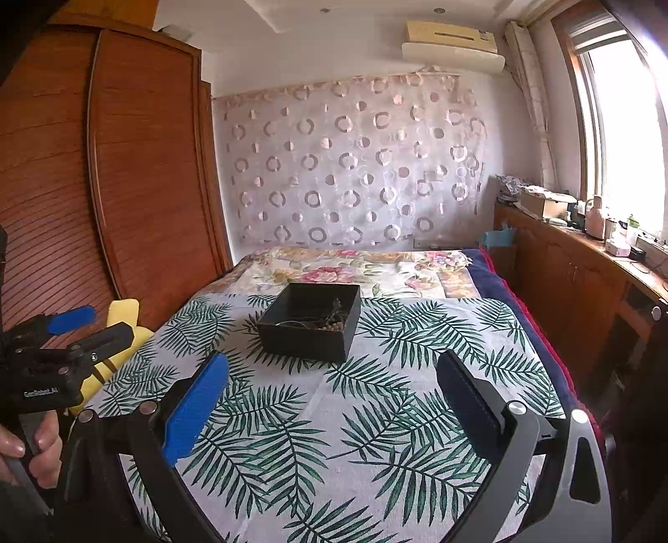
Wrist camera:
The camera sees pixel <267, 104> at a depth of 1.82 m.
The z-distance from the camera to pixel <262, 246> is 2.41 m.
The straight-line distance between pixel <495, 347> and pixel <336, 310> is 0.26 m.
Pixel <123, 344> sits 0.13 m from the camera.
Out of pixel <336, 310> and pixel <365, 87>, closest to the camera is pixel <336, 310>.
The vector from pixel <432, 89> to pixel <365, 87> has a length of 0.56 m.
